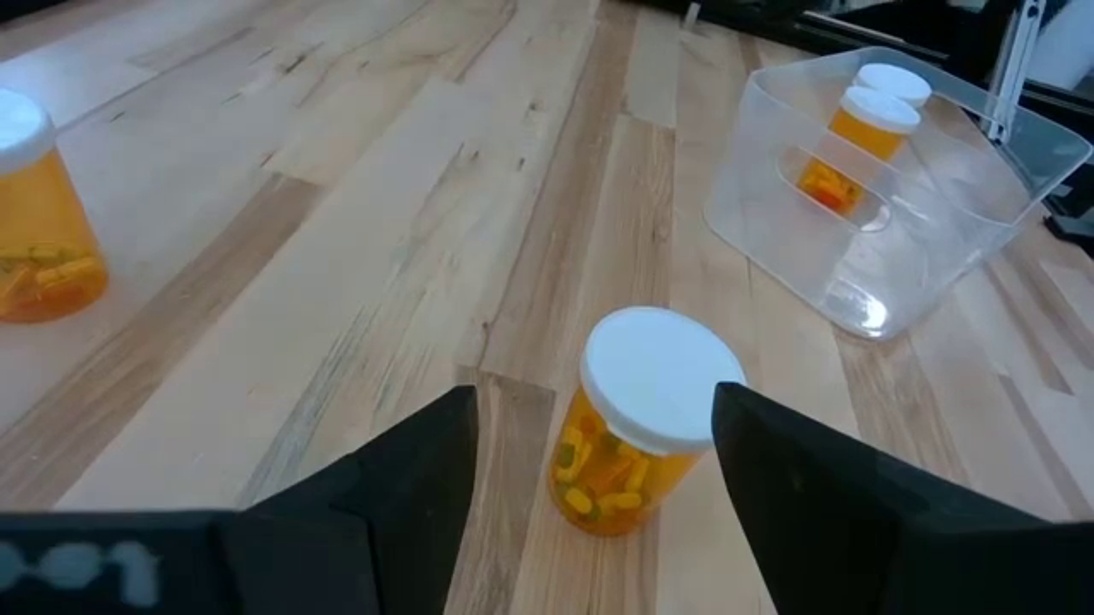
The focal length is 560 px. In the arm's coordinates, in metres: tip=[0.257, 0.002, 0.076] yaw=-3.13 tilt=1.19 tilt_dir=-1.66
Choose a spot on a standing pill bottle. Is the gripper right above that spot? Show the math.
Standing pill bottle: at (636, 429)
Going straight down, the gripper lands at: (516, 589)
Offset right in the picture ≈ 0.018 m
Offset up in the picture ≈ 0.016 m
Picture right, in the arm's axes = (cos(yaw), sin(yaw)) = (cos(-3.13), sin(-3.13)) = (-1.000, -0.012)
Picture up, in the arm's axes = (-sin(yaw), cos(yaw)) = (0.012, -1.000)
Move = offset right × picture right + offset up × picture up = 0.018 × (-1.000, -0.012) + 0.016 × (0.012, -1.000) = (-0.018, -0.016) m
Target = tip + move = (0.257, 0.002) + (-0.018, -0.016) = (0.239, -0.014) m
Distance to move = √((-0.018)² + (-0.016)²) = 0.024 m
Lined up (within 0.02 m)? 0.024 ≥ 0.02, so no
